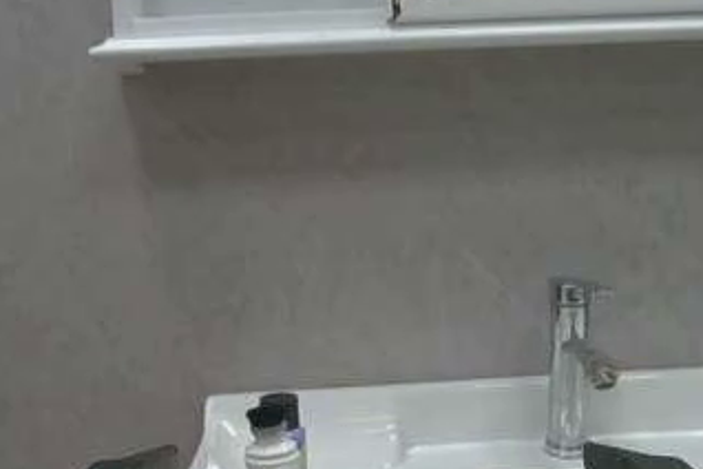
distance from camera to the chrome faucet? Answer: 92.4 cm from the camera.
